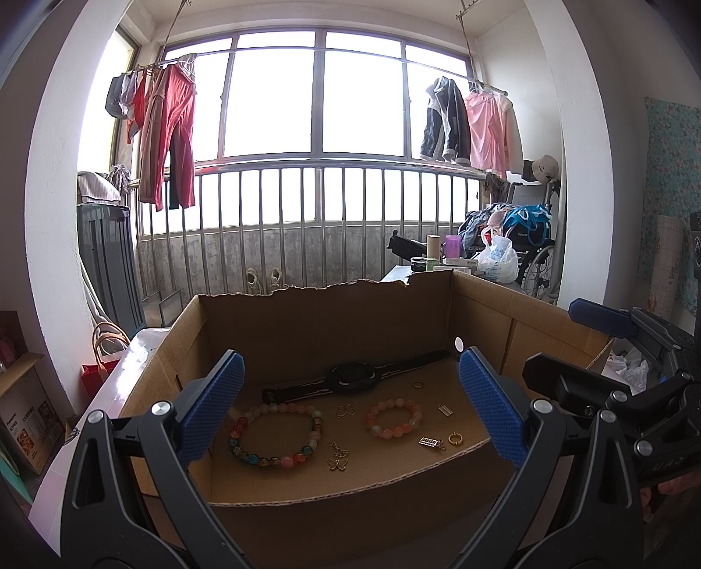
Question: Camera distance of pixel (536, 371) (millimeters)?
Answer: About 102 mm

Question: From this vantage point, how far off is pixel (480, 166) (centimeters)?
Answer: About 173.7 cm

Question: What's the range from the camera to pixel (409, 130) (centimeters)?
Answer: About 202.1 cm

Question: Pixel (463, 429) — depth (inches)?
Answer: About 8.7 in

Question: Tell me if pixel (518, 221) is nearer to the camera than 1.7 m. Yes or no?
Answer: Yes

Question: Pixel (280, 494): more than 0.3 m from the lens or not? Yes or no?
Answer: No

